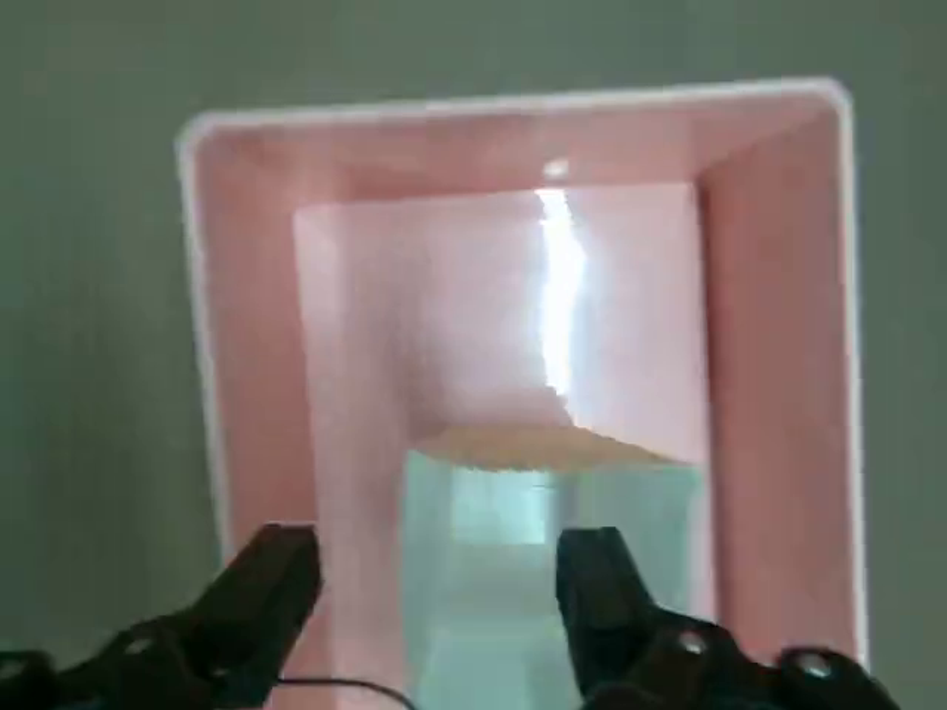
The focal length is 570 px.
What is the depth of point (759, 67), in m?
0.301
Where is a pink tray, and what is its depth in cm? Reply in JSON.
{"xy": [626, 262], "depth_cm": 30.4}
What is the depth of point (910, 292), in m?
0.309
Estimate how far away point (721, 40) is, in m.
0.299
